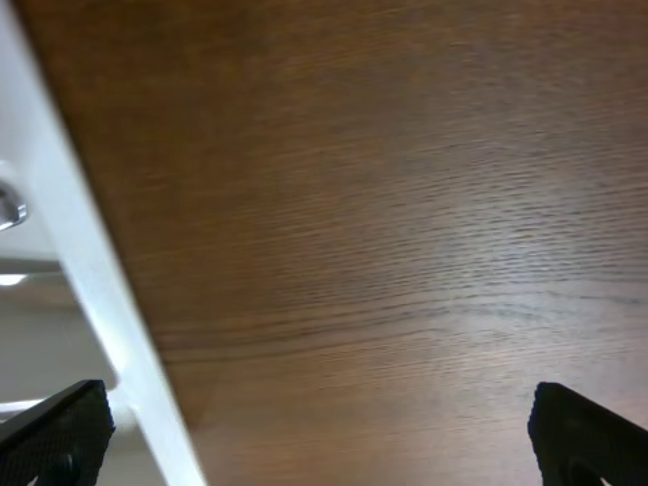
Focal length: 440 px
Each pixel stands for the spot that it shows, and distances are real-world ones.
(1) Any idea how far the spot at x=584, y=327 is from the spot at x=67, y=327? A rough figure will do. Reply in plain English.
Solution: That's roughly 260 millimeters.
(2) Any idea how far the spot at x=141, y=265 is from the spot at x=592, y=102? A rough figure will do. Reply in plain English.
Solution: That's roughly 202 millimeters.
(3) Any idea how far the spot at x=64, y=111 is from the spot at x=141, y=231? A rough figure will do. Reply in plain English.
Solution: That's roughly 56 millimeters.
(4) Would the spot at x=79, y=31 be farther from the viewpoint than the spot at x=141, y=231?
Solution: nope
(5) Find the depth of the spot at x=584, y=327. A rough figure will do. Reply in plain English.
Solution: Its depth is about 227 millimeters.
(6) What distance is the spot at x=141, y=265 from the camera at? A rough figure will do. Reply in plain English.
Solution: 202 millimeters from the camera.
